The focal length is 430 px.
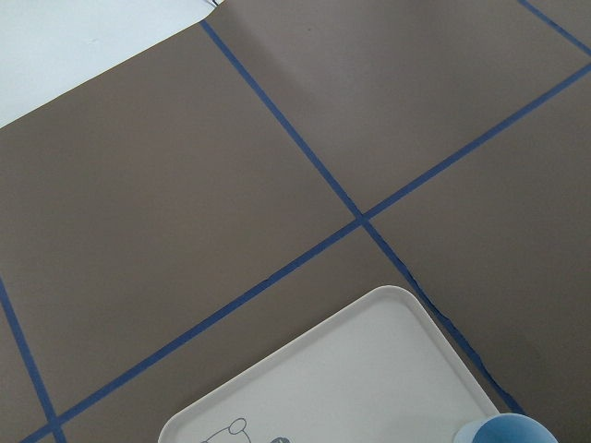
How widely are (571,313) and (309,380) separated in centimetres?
28.6

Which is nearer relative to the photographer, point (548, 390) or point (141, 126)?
point (548, 390)

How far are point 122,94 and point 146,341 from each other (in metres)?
0.347

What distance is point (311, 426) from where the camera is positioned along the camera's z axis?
0.430 m

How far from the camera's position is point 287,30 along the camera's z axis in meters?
0.628

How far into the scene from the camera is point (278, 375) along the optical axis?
1.474 feet

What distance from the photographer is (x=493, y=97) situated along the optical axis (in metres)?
0.562

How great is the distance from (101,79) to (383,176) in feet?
1.391

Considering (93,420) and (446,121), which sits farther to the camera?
(446,121)

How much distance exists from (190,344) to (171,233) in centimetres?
13.5

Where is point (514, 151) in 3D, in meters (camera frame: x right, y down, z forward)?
(0.271, -0.089, 0.531)

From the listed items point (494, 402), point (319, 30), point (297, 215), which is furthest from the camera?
point (319, 30)

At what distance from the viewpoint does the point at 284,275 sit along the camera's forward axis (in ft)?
1.613

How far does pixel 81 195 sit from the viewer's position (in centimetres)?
54.8

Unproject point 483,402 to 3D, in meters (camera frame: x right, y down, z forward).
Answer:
(0.186, 0.178, 0.426)

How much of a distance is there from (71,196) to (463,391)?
0.512 m

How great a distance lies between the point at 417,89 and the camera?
575mm

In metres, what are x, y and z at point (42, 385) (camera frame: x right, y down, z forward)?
(-0.275, 0.175, 0.462)

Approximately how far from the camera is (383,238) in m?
0.500

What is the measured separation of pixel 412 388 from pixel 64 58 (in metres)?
0.784

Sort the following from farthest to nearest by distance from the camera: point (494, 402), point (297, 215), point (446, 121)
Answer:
point (446, 121) > point (297, 215) > point (494, 402)

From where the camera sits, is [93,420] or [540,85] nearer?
[93,420]

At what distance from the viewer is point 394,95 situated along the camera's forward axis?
57.4 centimetres
